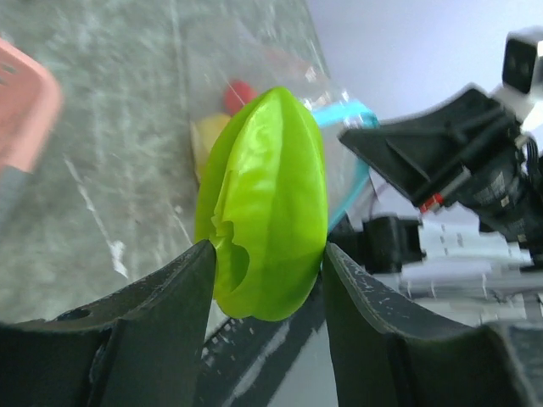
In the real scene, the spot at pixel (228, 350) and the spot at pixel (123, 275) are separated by 150 millimeters, point to point.
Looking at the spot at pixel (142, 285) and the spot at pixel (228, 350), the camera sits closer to the spot at pixel (142, 285).
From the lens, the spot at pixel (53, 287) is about 277 millimeters away.
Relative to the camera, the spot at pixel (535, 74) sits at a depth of 263 millimeters.
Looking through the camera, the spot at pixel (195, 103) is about 432 millimeters away.
